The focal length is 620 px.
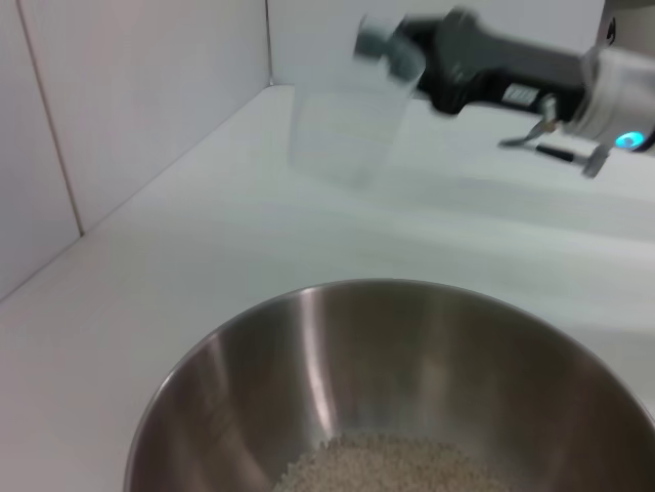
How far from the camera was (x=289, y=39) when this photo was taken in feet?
2.647

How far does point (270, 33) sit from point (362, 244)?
403 millimetres

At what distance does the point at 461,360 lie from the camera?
0.350 meters

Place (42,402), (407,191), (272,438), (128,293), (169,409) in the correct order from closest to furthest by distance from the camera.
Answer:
(169,409), (272,438), (42,402), (128,293), (407,191)

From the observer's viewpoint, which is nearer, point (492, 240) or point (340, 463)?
point (340, 463)

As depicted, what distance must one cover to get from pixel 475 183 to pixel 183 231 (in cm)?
28.3

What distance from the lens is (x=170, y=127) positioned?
646 mm

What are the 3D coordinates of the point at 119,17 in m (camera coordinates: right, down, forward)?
(-0.173, -0.198, 0.541)

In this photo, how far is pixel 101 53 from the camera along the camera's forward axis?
1.742 ft

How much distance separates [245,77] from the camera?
0.775 metres

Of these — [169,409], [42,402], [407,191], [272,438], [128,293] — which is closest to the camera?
[169,409]

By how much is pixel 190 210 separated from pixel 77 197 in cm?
9.9

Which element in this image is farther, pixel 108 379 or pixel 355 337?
pixel 108 379

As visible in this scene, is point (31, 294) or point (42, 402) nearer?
point (42, 402)

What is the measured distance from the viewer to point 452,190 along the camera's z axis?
1.980 feet

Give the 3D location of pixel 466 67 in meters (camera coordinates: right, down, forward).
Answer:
(0.094, -0.117, 0.404)

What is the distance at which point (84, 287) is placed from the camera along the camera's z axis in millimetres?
495

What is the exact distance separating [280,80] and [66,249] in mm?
414

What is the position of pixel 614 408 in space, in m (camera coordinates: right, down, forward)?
(0.134, 0.073, 0.288)

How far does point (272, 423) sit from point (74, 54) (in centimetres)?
34.2

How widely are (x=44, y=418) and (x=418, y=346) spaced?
23.4 cm

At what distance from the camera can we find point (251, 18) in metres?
0.759

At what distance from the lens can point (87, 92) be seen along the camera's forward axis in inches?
20.65
